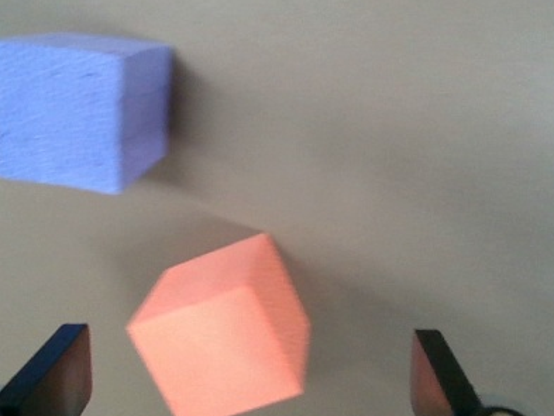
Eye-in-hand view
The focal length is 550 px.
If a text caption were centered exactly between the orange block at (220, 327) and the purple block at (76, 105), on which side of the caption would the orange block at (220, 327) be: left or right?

right

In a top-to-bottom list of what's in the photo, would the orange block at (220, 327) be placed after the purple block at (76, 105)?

yes

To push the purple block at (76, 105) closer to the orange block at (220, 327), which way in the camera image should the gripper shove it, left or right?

right

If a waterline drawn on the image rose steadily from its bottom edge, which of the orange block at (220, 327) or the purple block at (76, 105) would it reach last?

the purple block

